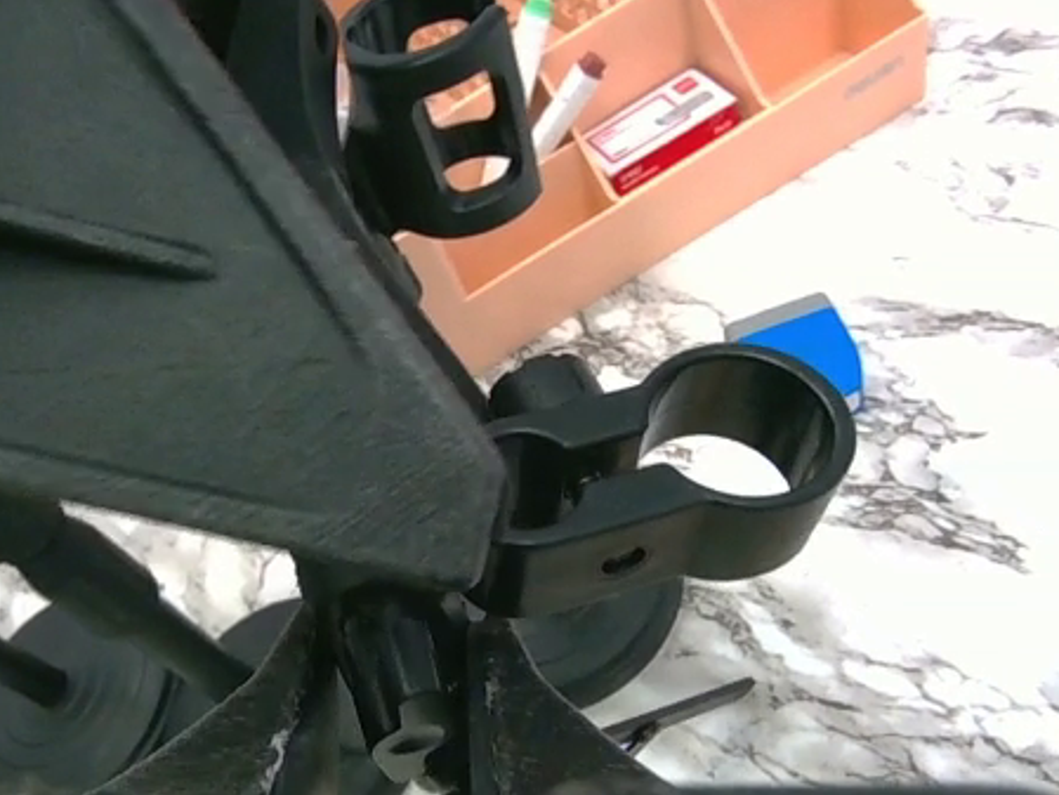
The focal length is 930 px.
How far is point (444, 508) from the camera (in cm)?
8.0
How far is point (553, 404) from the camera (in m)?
0.13
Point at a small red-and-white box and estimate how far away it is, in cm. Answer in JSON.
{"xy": [678, 119], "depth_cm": 42.6}
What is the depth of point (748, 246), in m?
0.42
